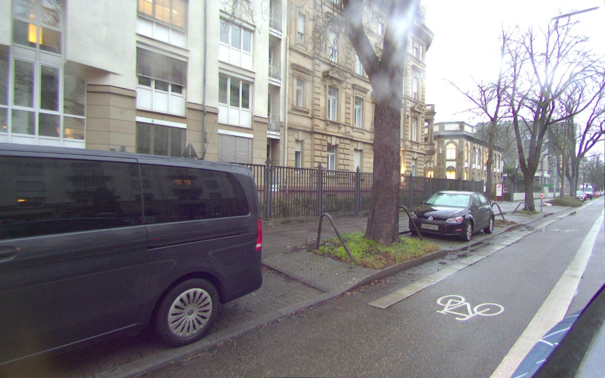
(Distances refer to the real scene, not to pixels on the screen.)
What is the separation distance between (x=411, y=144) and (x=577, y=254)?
918 inches

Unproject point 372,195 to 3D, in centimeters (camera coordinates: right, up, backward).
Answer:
(176, -22, -737)

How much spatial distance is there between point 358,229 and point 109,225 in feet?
23.1

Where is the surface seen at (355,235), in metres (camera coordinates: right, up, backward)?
(1.46, -1.23, -8.01)

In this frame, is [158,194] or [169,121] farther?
[169,121]

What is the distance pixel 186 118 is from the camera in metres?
14.3

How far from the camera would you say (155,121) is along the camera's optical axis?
1333 centimetres

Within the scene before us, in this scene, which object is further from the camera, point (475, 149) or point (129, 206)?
point (475, 149)

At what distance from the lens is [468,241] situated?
901cm

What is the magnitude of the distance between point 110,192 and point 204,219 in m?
0.88

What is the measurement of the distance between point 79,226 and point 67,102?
14.9m

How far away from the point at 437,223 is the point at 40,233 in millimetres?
9176

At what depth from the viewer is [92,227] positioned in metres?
2.51

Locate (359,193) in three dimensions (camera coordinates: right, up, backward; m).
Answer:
(2.69, -0.33, -13.85)

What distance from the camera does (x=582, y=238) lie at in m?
9.58

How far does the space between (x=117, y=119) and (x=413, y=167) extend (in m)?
25.6

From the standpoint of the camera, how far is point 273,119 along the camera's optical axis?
1804 cm

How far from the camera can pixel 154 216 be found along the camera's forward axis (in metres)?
2.88

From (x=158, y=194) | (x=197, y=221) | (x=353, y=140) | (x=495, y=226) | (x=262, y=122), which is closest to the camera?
(x=158, y=194)

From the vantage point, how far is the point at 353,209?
1368 cm

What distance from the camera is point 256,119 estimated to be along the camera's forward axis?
55.7ft

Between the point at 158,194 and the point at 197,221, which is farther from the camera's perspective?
the point at 197,221

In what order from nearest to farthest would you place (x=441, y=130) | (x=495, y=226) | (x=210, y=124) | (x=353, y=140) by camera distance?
(x=495, y=226) → (x=210, y=124) → (x=353, y=140) → (x=441, y=130)
